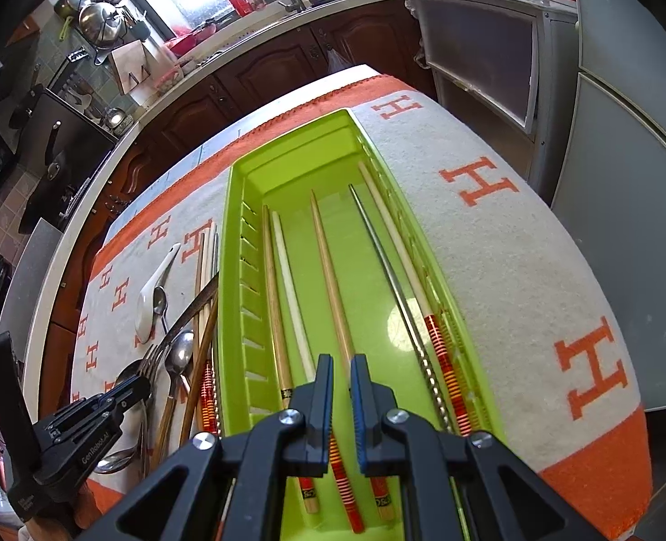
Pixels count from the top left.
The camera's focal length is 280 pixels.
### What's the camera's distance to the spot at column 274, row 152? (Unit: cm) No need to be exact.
24 centimeters

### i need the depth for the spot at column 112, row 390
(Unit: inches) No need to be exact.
6 inches

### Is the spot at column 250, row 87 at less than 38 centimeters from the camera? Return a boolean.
false

